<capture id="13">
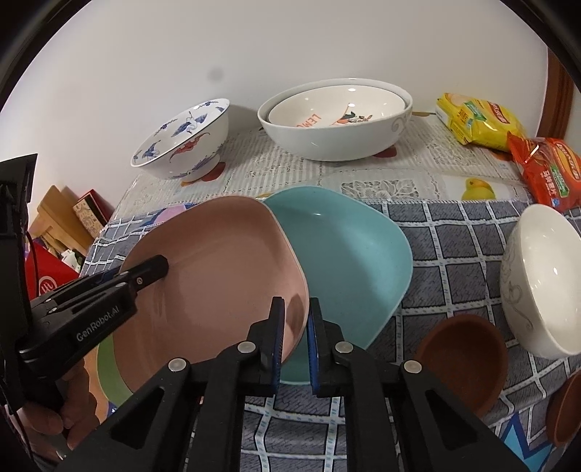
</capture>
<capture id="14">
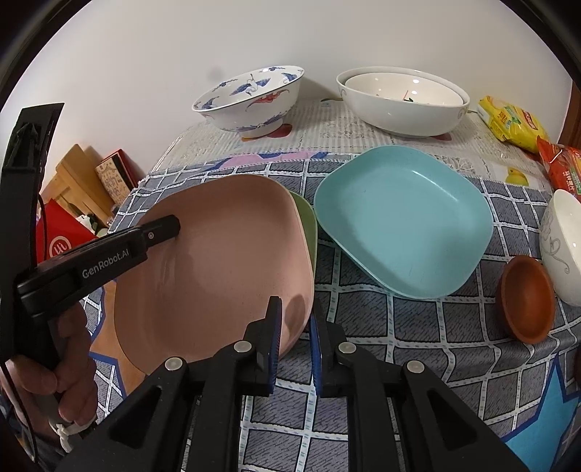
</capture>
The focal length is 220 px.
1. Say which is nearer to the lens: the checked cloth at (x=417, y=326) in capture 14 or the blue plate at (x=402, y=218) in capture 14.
The checked cloth
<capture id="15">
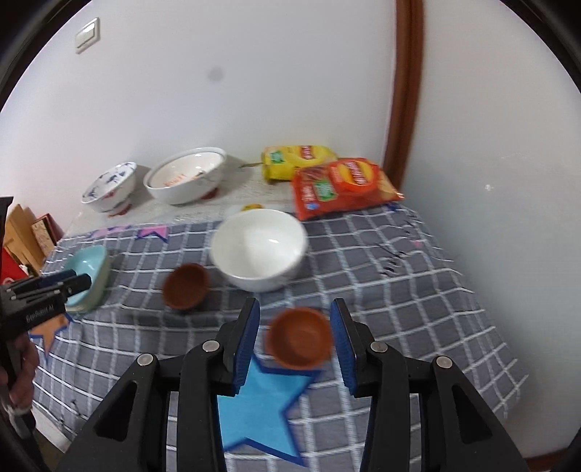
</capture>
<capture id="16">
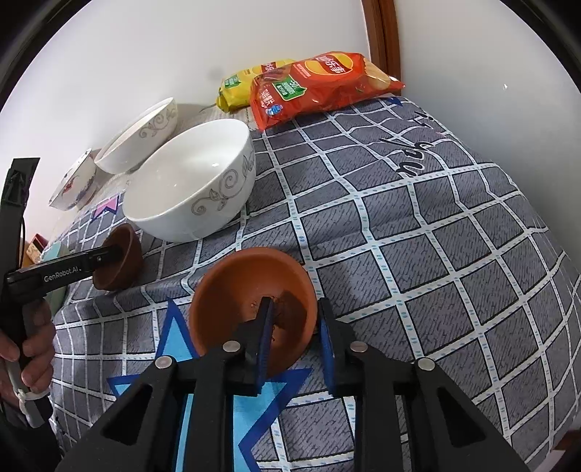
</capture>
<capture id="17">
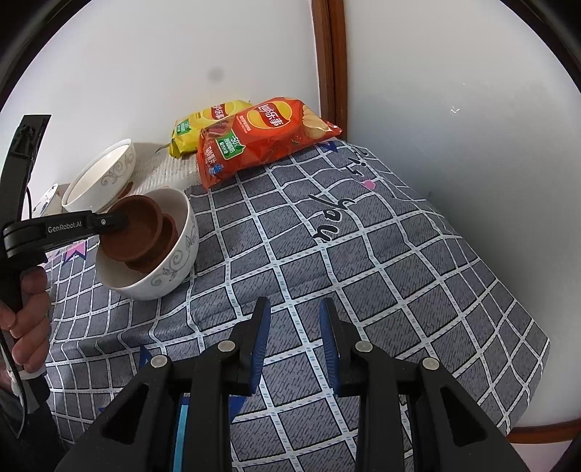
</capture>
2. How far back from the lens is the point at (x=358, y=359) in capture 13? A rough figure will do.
7cm
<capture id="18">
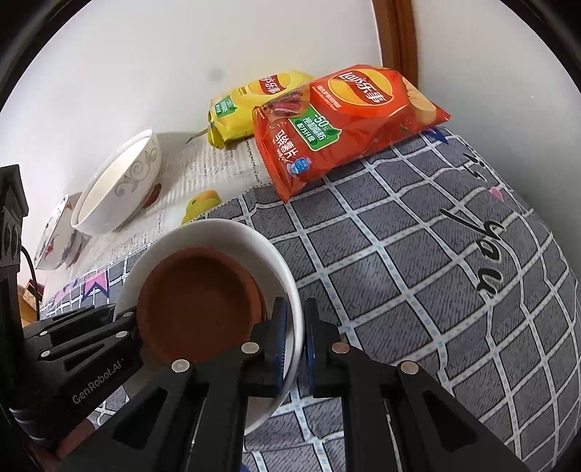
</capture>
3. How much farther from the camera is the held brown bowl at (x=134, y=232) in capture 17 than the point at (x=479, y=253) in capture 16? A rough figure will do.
7cm
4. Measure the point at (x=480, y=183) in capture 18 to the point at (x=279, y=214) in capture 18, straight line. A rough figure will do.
19cm
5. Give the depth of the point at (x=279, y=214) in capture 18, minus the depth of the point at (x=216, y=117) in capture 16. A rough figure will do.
-15cm
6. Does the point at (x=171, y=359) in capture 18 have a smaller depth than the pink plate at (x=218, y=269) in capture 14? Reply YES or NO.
YES
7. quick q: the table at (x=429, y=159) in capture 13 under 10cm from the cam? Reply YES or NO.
NO
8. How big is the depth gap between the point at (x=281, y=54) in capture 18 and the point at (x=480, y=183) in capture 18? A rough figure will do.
13cm
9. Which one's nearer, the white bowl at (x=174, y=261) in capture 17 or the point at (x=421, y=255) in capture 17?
The white bowl at (x=174, y=261) in capture 17
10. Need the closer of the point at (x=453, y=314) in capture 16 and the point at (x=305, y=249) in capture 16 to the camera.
The point at (x=453, y=314) in capture 16
